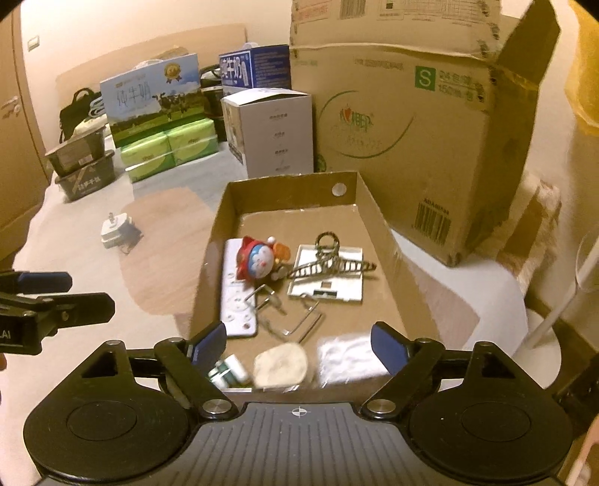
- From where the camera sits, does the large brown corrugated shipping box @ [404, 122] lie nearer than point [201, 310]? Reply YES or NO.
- NO.
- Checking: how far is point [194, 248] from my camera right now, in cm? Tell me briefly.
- Looking through the camera, point [194, 248] is about 41.5 cm away.
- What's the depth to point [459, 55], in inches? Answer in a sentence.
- From the viewpoint of this photo, point [459, 55] is 7.8 in away.
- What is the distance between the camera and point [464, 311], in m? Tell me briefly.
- The camera is separated from point [464, 311] by 0.294 m.
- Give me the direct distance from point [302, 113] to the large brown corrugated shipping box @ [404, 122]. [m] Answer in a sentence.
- The real-world distance between point [302, 113] and the large brown corrugated shipping box @ [404, 122] is approximately 0.203 m.
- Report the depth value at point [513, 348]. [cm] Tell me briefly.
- The range from the camera to point [513, 348] is 29.9 cm.
